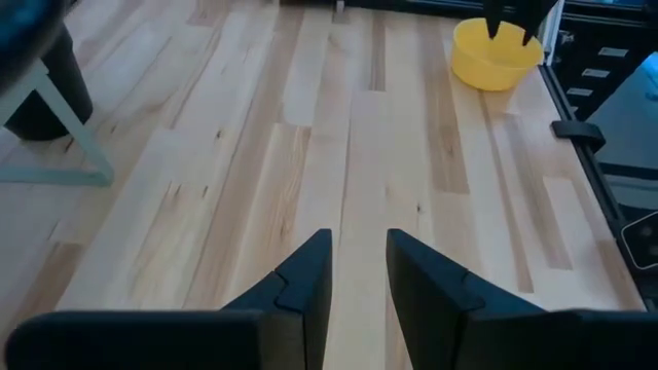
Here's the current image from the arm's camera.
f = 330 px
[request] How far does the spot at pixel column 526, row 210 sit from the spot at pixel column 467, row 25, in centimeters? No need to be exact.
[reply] 29
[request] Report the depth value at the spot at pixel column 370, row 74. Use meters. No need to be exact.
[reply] 0.47
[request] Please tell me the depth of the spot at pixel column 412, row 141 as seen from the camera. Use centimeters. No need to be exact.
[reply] 40
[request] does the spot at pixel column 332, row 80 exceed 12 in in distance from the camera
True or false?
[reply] true
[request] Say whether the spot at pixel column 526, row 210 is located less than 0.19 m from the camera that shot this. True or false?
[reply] false
